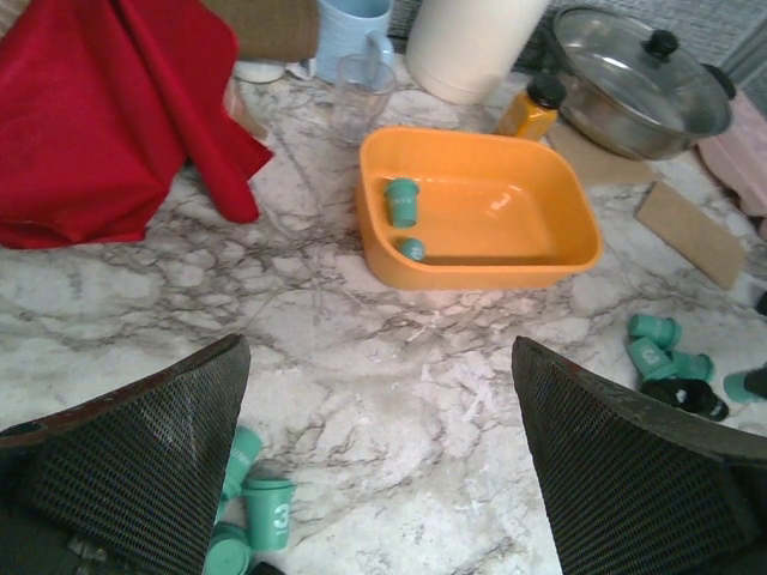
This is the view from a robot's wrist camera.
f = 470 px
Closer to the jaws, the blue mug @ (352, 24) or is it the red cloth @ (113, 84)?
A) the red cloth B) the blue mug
A
